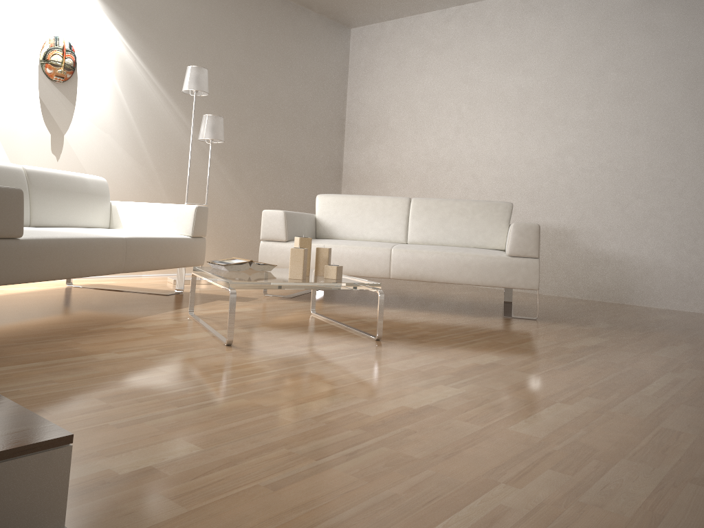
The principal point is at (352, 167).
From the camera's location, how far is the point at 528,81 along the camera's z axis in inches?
220

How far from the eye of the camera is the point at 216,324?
2.87 metres

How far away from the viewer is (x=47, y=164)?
4331 mm

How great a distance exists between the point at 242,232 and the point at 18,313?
2928 mm

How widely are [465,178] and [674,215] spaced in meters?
1.85

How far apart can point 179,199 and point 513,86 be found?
3213 mm

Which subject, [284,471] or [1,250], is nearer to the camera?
[284,471]

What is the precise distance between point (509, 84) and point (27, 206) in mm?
4177

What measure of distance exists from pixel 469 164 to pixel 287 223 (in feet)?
8.25

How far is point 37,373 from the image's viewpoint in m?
1.83

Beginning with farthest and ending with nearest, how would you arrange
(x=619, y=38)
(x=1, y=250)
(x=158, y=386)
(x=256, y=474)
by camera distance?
(x=619, y=38) → (x=1, y=250) → (x=158, y=386) → (x=256, y=474)

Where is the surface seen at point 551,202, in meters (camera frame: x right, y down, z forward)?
(1.76, 0.31, 5.32)

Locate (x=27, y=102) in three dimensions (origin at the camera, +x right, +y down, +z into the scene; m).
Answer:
(-2.28, -0.46, 4.24)

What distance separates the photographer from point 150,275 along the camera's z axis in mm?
4948

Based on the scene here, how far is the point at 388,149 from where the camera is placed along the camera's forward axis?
21.4 ft

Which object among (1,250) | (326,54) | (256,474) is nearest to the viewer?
(256,474)

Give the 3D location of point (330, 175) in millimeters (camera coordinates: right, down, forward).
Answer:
(-242, 89, 6718)

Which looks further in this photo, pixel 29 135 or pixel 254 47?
pixel 254 47

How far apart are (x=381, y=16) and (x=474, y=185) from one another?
2.16 metres

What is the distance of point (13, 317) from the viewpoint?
2.75 metres

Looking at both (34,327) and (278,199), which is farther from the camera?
(278,199)

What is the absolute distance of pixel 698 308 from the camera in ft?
14.8

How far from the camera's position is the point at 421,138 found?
626 cm
